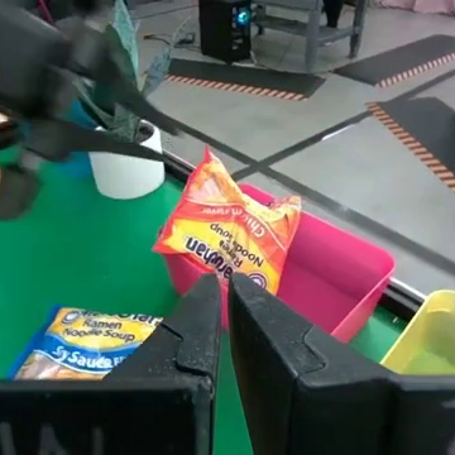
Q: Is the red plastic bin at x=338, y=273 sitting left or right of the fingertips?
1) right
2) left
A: 1
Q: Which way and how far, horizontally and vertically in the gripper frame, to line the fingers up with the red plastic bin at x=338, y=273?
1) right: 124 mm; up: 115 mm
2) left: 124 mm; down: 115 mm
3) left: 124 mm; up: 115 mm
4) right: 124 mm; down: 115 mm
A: 4
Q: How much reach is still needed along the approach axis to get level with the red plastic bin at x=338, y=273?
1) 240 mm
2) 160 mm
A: 1
